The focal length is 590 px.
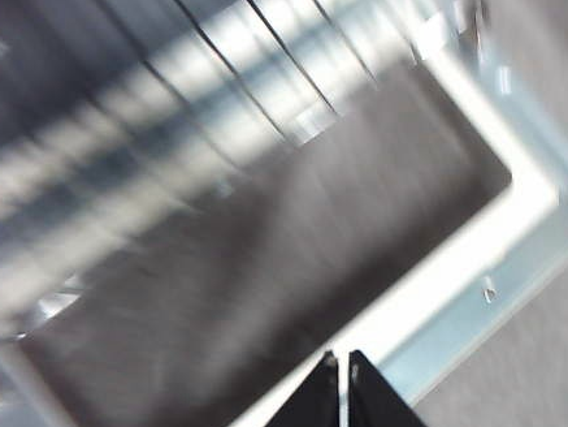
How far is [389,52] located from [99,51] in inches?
5.75

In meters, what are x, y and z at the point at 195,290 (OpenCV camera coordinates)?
(-0.041, 0.037, 0.283)

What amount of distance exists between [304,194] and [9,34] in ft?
0.492

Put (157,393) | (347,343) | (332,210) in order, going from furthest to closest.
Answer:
(332,210), (157,393), (347,343)

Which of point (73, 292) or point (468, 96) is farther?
point (468, 96)

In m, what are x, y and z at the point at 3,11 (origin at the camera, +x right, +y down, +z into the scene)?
(-0.124, -0.090, 0.281)

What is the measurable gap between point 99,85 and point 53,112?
24mm

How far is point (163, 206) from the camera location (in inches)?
11.40

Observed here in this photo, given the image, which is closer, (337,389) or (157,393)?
(337,389)

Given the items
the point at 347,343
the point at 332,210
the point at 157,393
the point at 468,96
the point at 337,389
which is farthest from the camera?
the point at 468,96

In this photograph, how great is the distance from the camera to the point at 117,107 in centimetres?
29.1

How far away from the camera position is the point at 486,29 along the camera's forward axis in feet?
1.085

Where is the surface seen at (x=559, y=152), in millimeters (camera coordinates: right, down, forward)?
(130, -29, 269)

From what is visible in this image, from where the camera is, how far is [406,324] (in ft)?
0.818

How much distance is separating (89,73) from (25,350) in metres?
0.127

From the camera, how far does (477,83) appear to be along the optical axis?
318mm

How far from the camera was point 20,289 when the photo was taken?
27.6 cm

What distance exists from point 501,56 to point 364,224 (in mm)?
129

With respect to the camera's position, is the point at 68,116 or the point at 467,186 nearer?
the point at 68,116

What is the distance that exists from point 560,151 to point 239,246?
0.160 meters

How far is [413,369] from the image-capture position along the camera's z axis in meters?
0.245

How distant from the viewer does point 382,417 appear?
0.088 meters

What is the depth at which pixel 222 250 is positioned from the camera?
28.8 cm
